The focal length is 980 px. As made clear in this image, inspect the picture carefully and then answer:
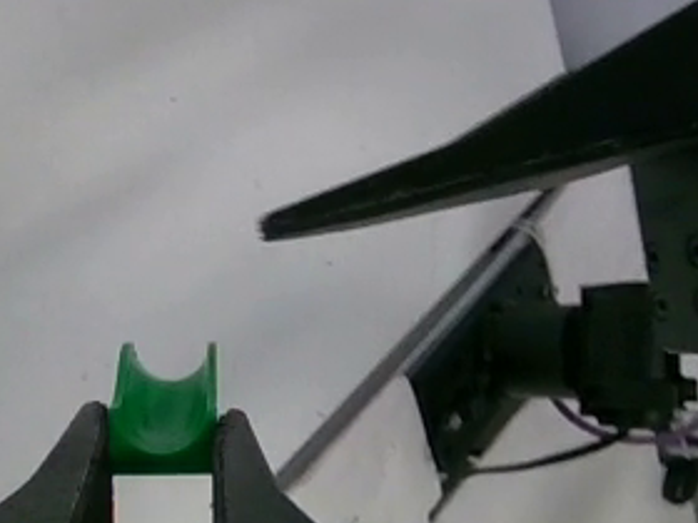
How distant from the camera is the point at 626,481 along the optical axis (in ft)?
2.959

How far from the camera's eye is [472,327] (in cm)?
64.8

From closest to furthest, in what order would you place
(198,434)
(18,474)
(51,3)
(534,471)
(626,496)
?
(198,434) → (18,474) → (51,3) → (534,471) → (626,496)

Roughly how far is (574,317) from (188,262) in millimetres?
282

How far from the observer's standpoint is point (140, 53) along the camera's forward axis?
43.5cm

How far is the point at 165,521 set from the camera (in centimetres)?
43.4

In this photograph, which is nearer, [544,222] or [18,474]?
[18,474]

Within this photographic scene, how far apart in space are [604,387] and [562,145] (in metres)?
0.466

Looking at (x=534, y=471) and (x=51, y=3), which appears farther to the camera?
(x=534, y=471)

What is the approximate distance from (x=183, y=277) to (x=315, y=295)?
10.1 centimetres

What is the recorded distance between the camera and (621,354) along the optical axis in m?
0.589

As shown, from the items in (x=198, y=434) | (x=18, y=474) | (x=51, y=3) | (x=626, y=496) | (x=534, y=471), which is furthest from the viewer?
(x=626, y=496)

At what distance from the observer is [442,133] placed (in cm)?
65.2

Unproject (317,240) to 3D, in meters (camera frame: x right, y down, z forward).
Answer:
(-0.018, -0.011, 0.538)

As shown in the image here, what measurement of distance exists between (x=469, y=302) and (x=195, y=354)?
246mm

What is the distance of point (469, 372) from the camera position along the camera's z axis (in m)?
0.644

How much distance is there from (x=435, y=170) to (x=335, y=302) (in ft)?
1.266

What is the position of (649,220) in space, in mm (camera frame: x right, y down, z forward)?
(58, -8, 203)

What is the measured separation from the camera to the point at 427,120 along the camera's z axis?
638 millimetres

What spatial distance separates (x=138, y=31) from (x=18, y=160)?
3.66 inches

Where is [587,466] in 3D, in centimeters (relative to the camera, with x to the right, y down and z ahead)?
(19.4, 17.1, 83.3)

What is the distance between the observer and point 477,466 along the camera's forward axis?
26.47 inches

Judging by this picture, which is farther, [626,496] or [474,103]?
[626,496]
